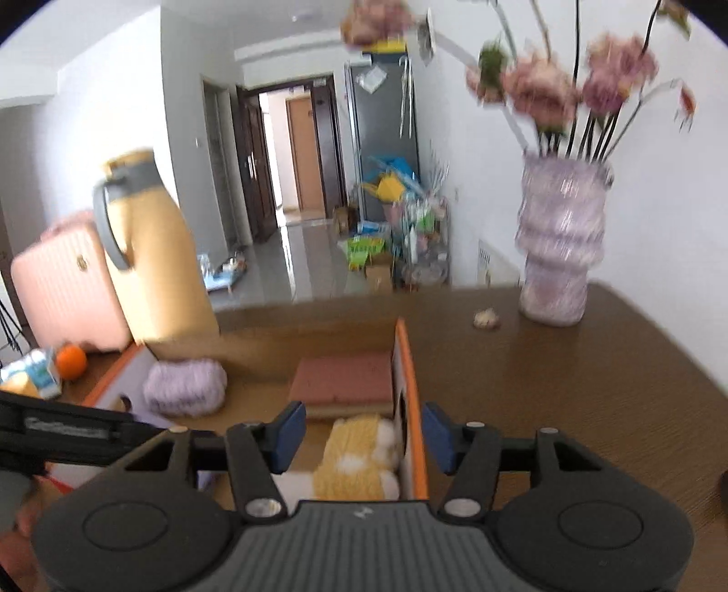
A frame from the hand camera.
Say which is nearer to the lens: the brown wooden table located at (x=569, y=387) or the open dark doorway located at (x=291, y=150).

the brown wooden table

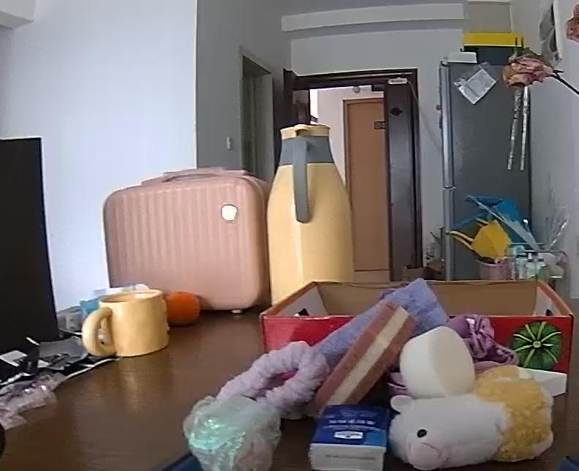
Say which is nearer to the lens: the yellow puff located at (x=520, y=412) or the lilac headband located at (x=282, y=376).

the yellow puff

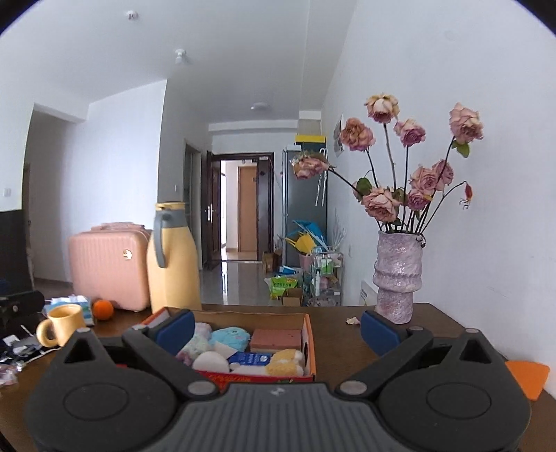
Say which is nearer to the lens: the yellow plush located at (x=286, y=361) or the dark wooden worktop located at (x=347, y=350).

the yellow plush

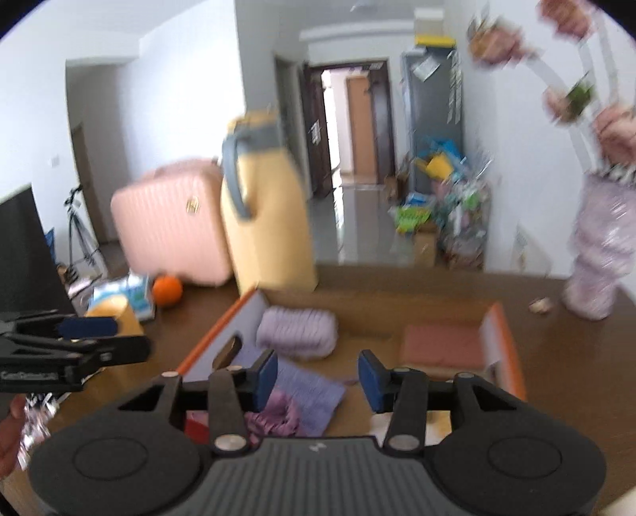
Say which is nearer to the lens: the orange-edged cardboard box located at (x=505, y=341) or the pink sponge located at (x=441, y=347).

the orange-edged cardboard box

